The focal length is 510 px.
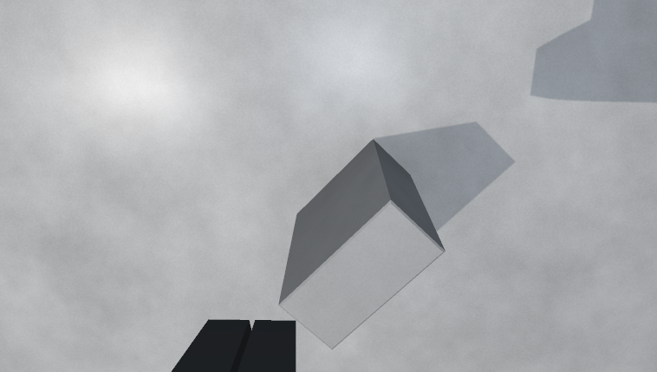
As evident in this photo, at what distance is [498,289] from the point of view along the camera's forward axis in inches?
12.04

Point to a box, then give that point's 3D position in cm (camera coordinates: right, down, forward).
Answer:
[356, 246], at (1.0, 2.3, 19.1)

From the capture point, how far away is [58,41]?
26.5cm

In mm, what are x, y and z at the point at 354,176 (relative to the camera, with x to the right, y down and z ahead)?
(13, -5, 250)

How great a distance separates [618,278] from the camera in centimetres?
30.2

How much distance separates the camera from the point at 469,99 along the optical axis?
271 millimetres

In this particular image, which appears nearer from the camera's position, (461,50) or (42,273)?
(461,50)

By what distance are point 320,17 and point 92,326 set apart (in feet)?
0.761

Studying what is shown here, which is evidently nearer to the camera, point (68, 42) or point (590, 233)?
point (68, 42)

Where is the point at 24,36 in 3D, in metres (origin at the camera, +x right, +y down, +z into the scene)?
(-0.157, -0.077, 0.264)

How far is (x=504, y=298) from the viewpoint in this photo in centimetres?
30.8

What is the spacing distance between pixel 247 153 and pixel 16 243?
5.92 inches

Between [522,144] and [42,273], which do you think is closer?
[522,144]

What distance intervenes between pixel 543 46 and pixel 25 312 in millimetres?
337

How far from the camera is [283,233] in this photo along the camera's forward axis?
0.297 metres

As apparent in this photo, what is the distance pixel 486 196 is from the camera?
0.288m

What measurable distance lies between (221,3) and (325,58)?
5.9cm

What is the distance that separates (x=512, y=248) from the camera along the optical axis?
29.7 cm
